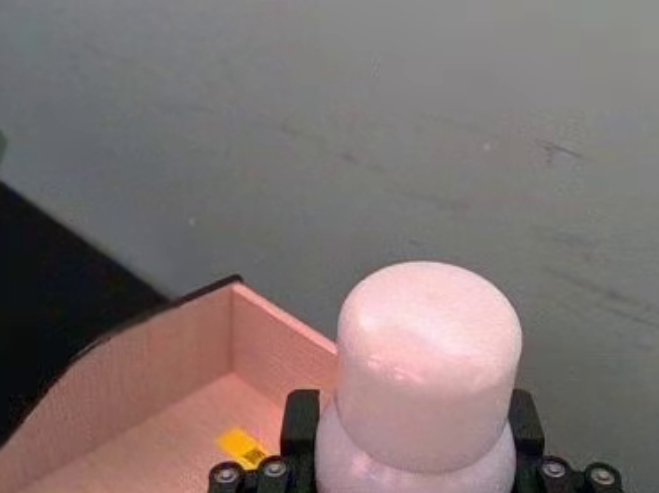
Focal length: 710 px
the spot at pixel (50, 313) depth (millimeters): 563
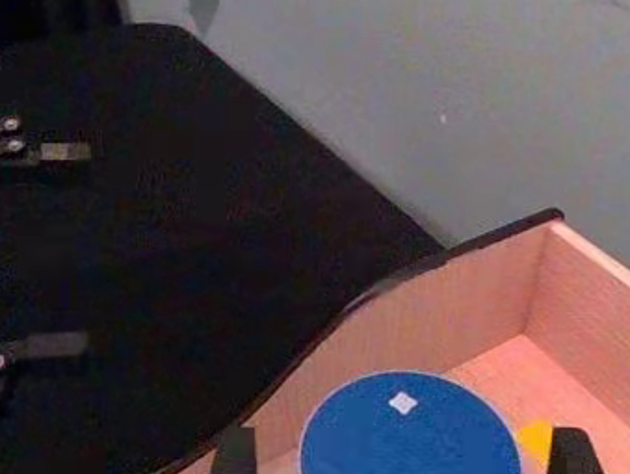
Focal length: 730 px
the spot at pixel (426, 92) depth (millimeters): 438
